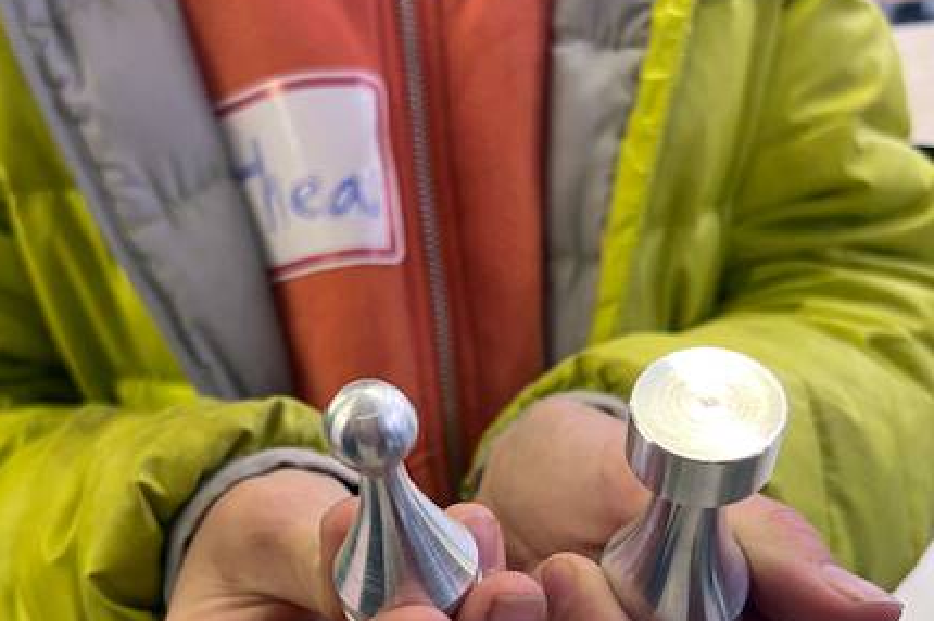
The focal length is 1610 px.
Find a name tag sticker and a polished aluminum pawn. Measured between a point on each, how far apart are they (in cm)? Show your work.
Name tag sticker: pixel (318, 170), depth ≈ 45.4 cm
Polished aluminum pawn: pixel (689, 487), depth ≈ 30.9 cm
Offset across the image ≈ 11.5 cm
Depth offset = 45.4 - 30.9 = 14.5 cm
Total distance = √(offset across the image² + depth offset²) = √(11.5² + 14.5²) = 18.5 cm
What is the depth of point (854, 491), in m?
0.435
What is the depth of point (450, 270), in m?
0.483
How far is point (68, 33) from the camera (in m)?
0.427
